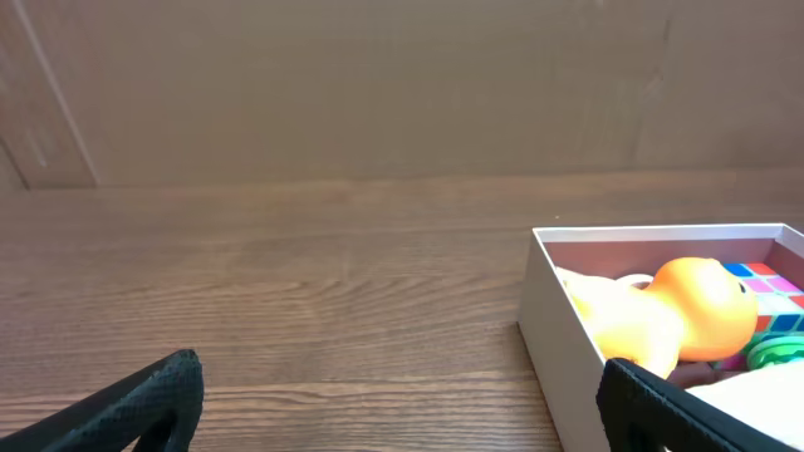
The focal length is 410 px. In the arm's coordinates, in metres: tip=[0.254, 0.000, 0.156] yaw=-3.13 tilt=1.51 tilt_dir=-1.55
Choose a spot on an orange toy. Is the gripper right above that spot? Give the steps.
Orange toy: pixel (685, 319)
Going straight down, the gripper lands: below the picture
Error right in the picture ~ 0.177 m
Error up in the picture ~ 0.127 m
Picture right, in the arm's axes = (cos(yaw), sin(yaw)) = (cos(-3.13), sin(-3.13)) = (-1.000, -0.012)
Picture up, in the arm's axes = (-sin(yaw), cos(yaw)) = (0.012, -1.000)
Move = error right * picture right + error up * picture up = 0.177 * (-1.000, -0.012) + 0.127 * (0.012, -1.000) = (-0.175, -0.129) m
Target = tip + move = (0.254, 0.000) + (-0.175, -0.129) = (0.079, -0.129) m
Distance to move = sqrt((-0.175)**2 + (-0.129)**2) = 0.217 m
Lined up (within 0.02 m)? 0.217 >= 0.02, so no
